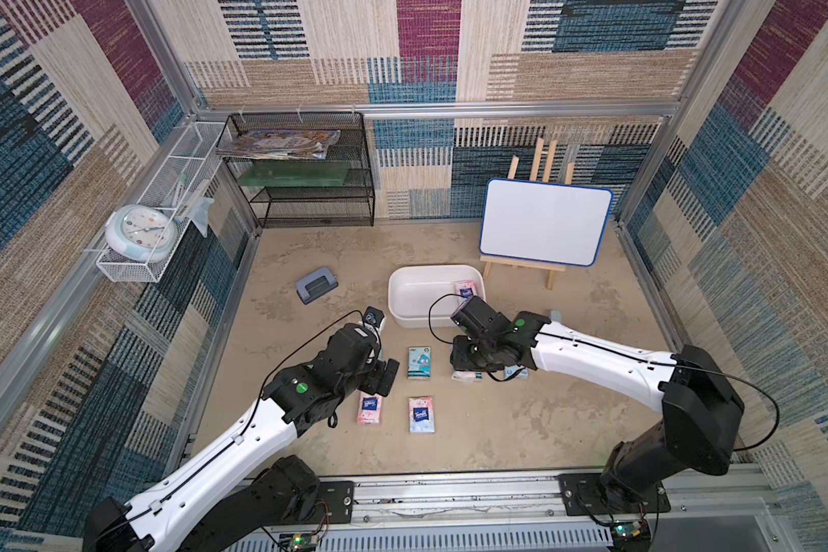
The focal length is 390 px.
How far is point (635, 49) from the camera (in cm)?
87.0
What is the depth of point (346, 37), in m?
0.832
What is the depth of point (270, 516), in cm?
59.8
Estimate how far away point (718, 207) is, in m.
0.868
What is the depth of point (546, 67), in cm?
90.2
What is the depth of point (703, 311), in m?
0.928
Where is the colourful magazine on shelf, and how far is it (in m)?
(294, 143), 0.872 m
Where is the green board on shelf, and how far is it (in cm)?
(255, 173), 103.1 cm
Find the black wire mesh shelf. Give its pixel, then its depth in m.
(297, 169), 1.093 m
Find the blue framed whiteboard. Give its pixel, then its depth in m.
(519, 218), 0.954 m
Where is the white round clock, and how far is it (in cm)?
(144, 233), 68.4 cm
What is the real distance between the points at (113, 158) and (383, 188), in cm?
64.3
